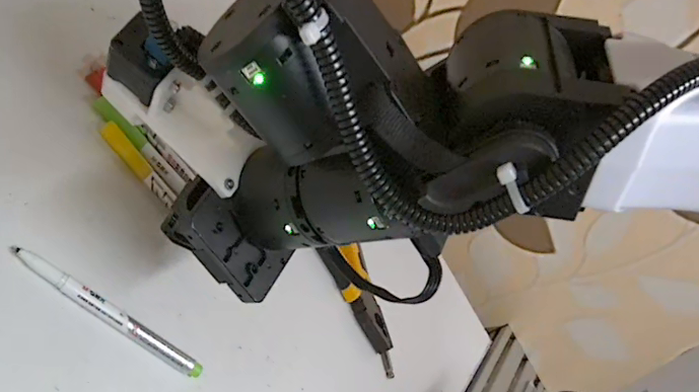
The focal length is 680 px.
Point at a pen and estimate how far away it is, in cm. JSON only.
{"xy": [36, 262], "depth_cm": 38.8}
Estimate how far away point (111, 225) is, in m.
0.443
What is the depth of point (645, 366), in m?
0.788
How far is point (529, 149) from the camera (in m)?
0.274
